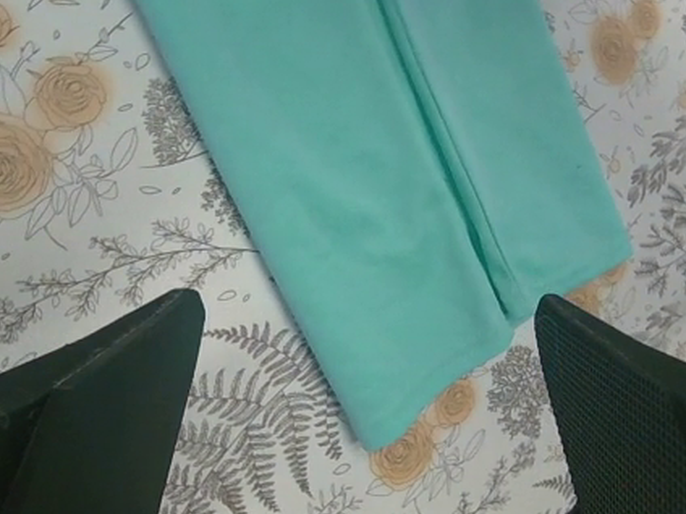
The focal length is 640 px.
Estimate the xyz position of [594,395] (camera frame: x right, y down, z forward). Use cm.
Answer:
(4.3, 2.4, 10.9)

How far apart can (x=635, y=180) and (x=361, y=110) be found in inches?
8.36

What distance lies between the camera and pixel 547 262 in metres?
0.38

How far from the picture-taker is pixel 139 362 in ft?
0.38

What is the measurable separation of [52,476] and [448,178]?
0.961 feet

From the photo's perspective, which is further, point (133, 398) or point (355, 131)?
point (355, 131)

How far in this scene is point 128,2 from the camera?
0.903 ft

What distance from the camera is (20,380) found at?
0.307 feet

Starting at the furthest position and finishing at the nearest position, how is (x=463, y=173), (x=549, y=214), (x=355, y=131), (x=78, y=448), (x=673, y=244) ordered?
(x=673, y=244)
(x=549, y=214)
(x=463, y=173)
(x=355, y=131)
(x=78, y=448)

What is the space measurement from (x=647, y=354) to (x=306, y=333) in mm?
221

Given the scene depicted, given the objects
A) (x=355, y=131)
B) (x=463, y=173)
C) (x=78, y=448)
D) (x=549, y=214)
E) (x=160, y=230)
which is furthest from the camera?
(x=549, y=214)

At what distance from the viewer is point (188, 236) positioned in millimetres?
290

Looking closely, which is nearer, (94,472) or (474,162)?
(94,472)

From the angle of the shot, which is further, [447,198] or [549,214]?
[549,214]

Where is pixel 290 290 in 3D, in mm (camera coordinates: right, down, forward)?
(-25, 16, 307)

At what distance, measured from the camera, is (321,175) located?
316 millimetres

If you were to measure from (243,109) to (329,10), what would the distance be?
0.07m

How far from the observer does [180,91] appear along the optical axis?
0.28m

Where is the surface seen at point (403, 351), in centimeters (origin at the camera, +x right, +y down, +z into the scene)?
(3.3, 5.0, 34.0)

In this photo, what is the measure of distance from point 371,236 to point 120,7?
15.9 centimetres

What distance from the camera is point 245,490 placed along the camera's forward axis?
1.007ft

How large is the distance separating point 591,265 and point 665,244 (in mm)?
77

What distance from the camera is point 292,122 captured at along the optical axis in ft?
1.01
